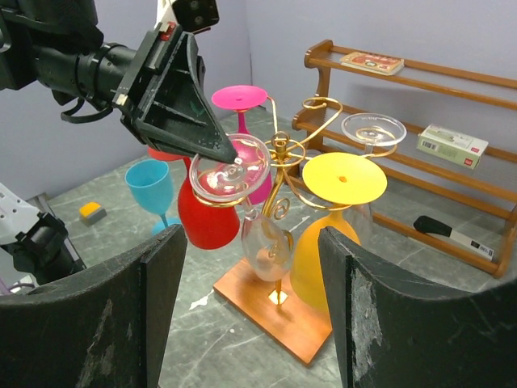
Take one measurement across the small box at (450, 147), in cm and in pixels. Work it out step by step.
True size ~ 6.0 cm
Opposite edges: (446, 159), (456, 131)
Apparent size = sqrt((456 - 446)**2 + (159 - 131)**2) = 30 px
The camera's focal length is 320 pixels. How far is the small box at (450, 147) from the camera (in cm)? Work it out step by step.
Depth = focal length * true size / apparent size = 320 * 6.0 / 30 = 64.0 cm
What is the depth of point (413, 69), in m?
0.624
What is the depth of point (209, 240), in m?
0.444
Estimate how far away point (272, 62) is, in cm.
100.0
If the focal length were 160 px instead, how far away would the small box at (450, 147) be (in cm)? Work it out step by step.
Depth = focal length * true size / apparent size = 160 * 6.0 / 30 = 32.0 cm
